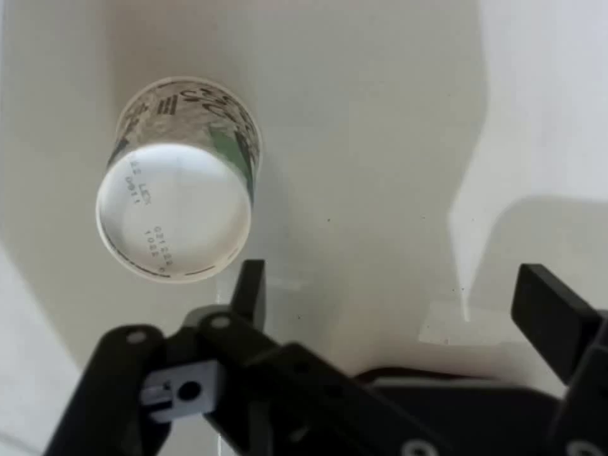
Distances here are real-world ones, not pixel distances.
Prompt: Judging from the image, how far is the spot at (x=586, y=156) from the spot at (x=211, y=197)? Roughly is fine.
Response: It's about 11 inches.

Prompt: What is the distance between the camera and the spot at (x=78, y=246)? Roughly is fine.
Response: I'd estimate 12 inches.

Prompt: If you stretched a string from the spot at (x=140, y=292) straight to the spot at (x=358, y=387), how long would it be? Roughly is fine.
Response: Close to 10 inches.

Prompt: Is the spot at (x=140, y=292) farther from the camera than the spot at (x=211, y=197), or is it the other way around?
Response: I'd go with the spot at (x=140, y=292).

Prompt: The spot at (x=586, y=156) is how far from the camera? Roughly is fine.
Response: Maybe 13 inches.

